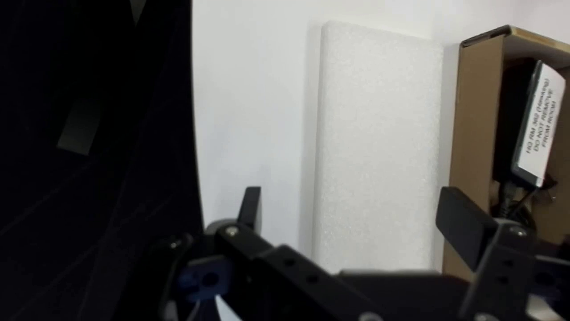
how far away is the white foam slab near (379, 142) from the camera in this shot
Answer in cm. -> The depth is 28.7 cm.
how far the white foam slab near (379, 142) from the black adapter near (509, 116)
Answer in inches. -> It comes to 4.9 in.
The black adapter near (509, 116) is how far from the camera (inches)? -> Approximately 11.7 in.
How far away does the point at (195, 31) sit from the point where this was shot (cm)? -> 22.7 cm from the camera.
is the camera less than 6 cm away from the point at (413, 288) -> No
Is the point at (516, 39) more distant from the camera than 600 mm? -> No
